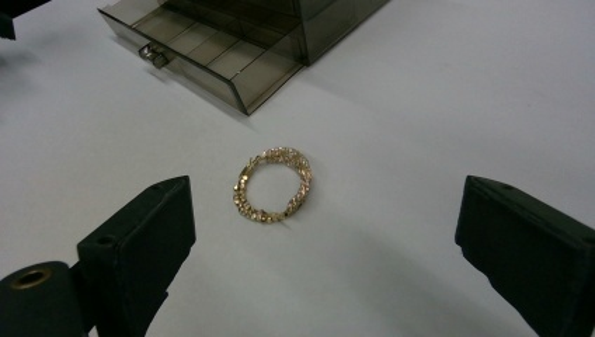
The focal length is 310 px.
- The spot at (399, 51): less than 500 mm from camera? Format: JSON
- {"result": true}
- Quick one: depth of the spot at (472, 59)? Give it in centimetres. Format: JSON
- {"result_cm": 21.0}
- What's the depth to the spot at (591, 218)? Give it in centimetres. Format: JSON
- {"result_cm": 13.5}
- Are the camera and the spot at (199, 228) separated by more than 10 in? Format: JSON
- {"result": false}
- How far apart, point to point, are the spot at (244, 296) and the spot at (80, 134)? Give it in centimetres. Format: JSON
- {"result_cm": 19.6}
